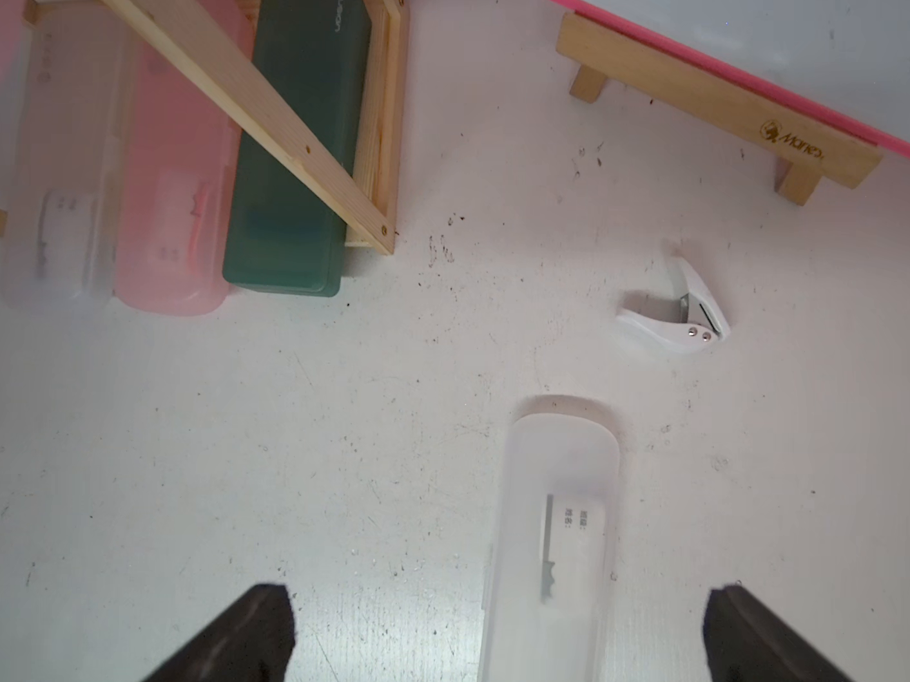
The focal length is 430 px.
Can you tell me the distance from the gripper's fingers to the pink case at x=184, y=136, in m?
The gap between the jaw tips and the pink case at x=184, y=136 is about 0.365m.
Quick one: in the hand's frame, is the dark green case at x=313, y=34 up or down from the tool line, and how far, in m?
For the arm to point straight at the dark green case at x=313, y=34, its up/down shift in the end effector's frame is 0.143m up.
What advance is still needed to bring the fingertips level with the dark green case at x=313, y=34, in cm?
The gripper's remaining advance to be level with the dark green case at x=313, y=34 is 28.6cm.
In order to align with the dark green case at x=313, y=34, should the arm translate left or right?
From the hand's current position, the dark green case at x=313, y=34 is to the left.
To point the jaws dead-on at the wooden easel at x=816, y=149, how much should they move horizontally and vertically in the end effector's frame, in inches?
The alignment correction needed for the wooden easel at x=816, y=149 in the tool frame is 6.8in to the right and 3.2in up.
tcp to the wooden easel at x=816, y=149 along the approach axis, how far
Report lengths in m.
Depth-wise, along the approach, the wooden easel at x=816, y=149 lies in front of the fingers by 0.206m.
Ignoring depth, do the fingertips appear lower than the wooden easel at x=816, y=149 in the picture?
Yes.
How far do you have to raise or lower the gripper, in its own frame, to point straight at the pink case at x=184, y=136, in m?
In the end effector's frame, the vertical correction needed to align with the pink case at x=184, y=136 is 0.086m up.
